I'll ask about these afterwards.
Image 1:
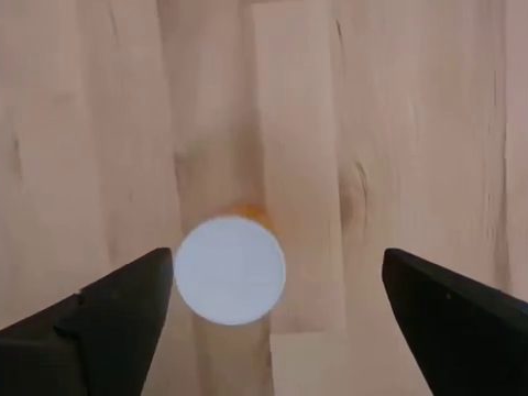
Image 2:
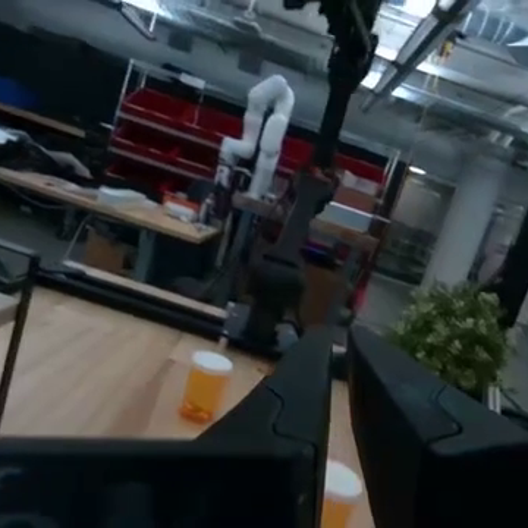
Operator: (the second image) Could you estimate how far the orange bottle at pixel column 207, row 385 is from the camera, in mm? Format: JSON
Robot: {"result_mm": 509}
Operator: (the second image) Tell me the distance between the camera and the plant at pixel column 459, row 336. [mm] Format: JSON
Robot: {"result_mm": 617}
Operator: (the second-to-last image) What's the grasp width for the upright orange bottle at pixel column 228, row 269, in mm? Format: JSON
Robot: {"result_mm": 44}
